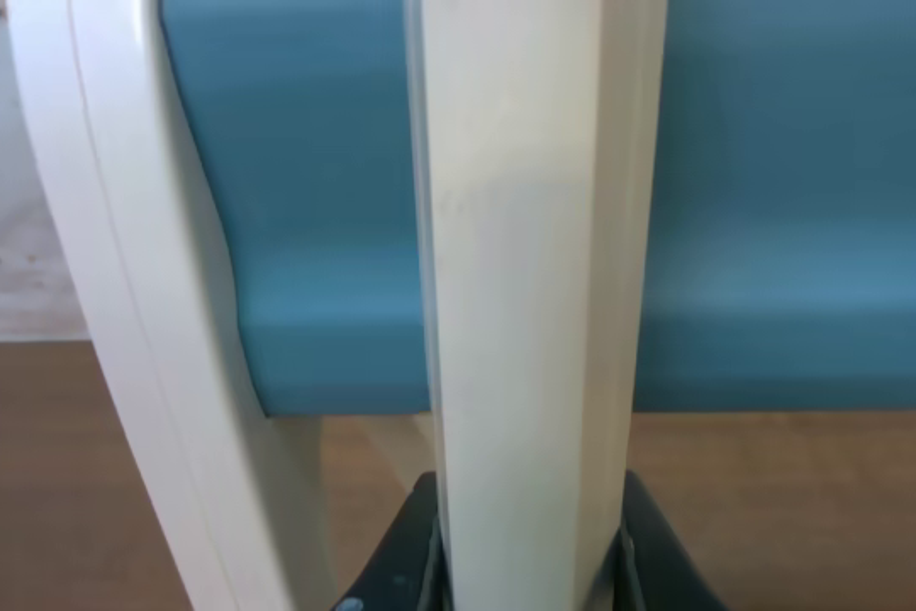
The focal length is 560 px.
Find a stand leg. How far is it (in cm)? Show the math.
Pixel: (122, 255)
Edge pixels: (92, 334), (231, 280)
Size in pixels = sqrt((231 - 92)^2 + (334 - 280)^2) = 149 px
Physical size ≈ 2.1 cm
Distance from the camera = focal length * physical size / size in pixels = 560 * 2.1 / 149 = 7.9 cm
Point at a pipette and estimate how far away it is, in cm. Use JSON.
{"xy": [528, 255], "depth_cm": 5.8}
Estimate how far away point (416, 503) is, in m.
0.09
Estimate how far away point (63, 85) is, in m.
0.07
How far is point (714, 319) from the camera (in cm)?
8.4
